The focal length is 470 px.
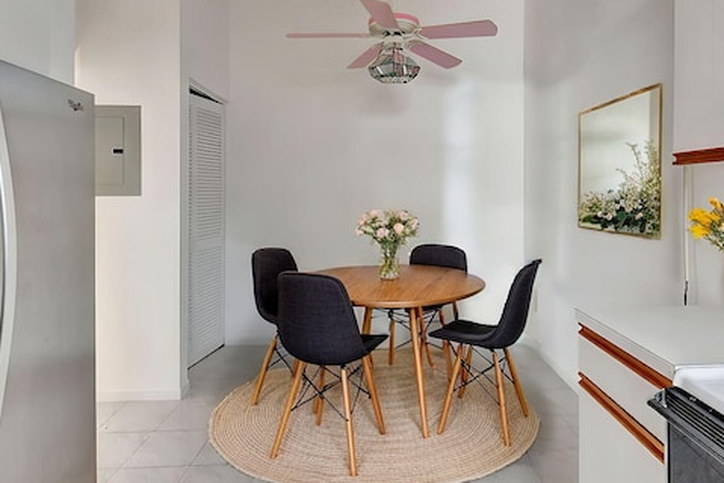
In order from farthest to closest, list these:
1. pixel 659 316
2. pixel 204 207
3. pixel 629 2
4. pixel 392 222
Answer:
pixel 204 207
pixel 392 222
pixel 629 2
pixel 659 316

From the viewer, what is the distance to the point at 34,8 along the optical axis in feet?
6.25

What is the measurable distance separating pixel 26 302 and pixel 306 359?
1149 millimetres

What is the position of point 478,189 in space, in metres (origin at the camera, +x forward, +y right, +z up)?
(4.22, 1.08, 0.48)

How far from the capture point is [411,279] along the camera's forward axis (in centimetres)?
298

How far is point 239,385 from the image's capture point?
3.45 meters

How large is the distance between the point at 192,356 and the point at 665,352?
3.44 metres

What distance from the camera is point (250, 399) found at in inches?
125

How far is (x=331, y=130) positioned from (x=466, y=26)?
1.94 metres

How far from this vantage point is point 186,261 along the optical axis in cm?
337

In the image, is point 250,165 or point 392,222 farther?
point 250,165

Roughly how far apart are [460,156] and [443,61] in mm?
1337

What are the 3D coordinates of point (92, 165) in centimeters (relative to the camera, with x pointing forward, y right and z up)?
(195, -104, 30)

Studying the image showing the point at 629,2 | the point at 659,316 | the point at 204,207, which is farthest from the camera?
the point at 204,207

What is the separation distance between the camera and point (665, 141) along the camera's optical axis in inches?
81.8

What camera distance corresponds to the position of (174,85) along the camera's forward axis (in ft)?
10.2

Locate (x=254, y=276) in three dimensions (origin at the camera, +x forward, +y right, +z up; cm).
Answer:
(308, -66, -22)

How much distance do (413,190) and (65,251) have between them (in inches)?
115

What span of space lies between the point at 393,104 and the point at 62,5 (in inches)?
106

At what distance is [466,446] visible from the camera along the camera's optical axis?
2474 millimetres

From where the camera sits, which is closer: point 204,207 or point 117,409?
point 117,409

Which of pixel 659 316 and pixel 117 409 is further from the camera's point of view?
pixel 117 409

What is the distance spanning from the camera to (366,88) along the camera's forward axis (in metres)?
4.19
